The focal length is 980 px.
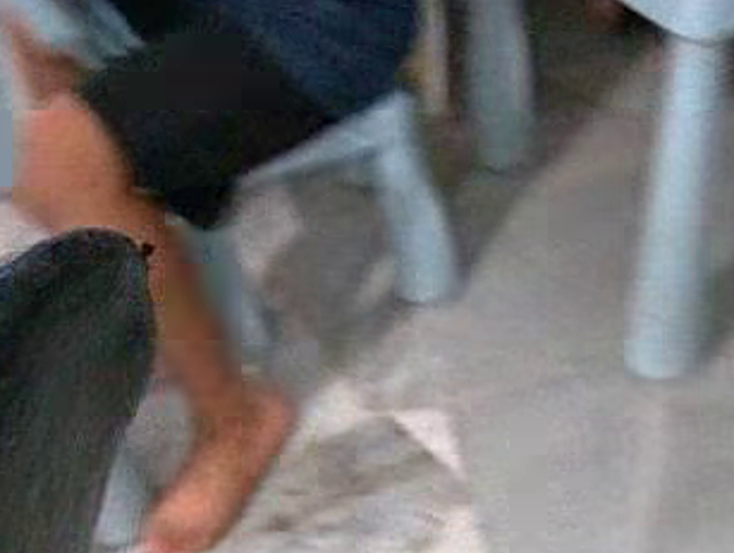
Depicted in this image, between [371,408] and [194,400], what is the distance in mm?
201

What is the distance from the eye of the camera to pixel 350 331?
119.8cm

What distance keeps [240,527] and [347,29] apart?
0.521 m

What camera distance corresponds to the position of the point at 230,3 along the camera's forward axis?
3.076 ft

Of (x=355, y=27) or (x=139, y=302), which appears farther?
(x=355, y=27)

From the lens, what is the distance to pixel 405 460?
3.445 feet

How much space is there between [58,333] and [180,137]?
88.1 centimetres

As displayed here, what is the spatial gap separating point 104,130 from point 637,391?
618mm

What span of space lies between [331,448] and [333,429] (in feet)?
0.084

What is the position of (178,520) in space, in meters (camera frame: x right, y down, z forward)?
(-0.189, 0.243, 0.996)

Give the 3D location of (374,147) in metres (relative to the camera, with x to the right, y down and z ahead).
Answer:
(0.008, -0.145, 1.077)

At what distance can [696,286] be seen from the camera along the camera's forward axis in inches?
38.53

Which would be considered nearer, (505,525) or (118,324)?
(118,324)

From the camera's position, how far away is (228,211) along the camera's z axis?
1.040 meters

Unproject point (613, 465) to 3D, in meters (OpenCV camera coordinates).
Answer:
(0.253, 0.192, 0.999)

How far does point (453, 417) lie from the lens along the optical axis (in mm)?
1077

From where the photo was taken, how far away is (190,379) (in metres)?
1.016

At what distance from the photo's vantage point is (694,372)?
106.5 cm

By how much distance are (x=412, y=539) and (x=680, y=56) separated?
529mm

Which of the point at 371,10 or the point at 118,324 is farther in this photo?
the point at 371,10

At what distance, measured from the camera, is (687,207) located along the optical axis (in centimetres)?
91.7
